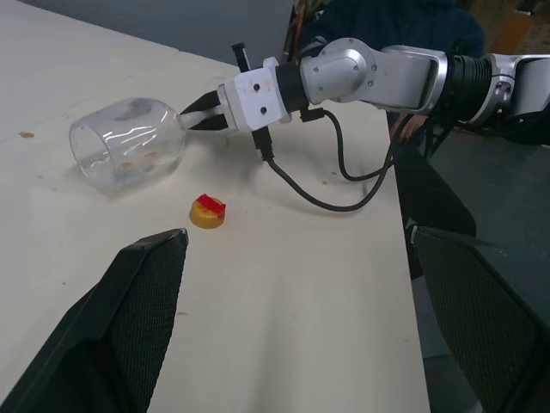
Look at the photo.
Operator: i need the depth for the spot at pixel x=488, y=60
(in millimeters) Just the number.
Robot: 305
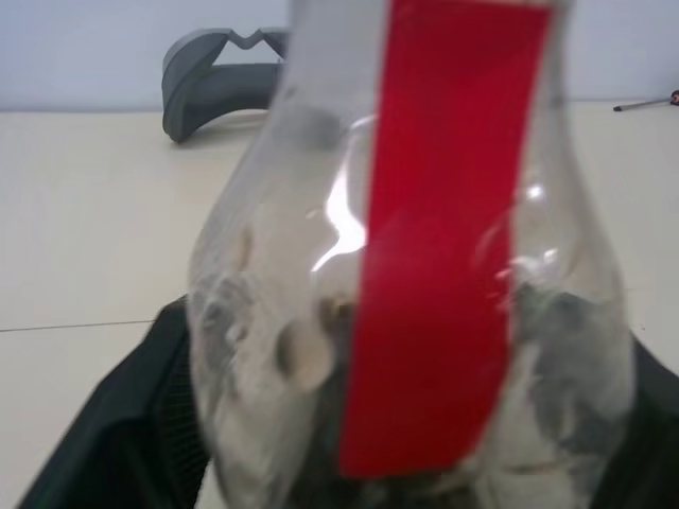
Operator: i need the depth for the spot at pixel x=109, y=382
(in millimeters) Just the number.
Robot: 63
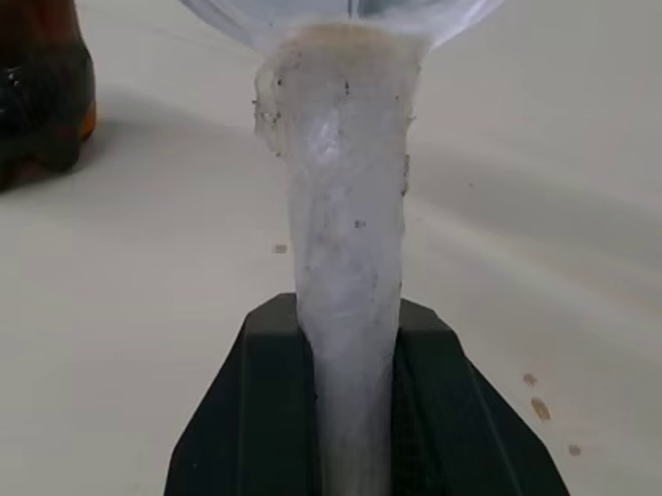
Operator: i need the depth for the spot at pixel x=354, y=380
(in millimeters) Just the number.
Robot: 73
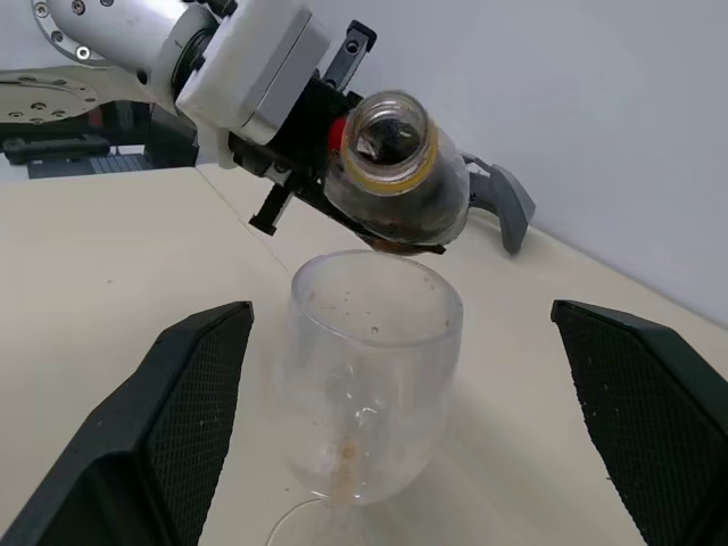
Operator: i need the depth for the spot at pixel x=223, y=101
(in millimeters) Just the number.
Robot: 141
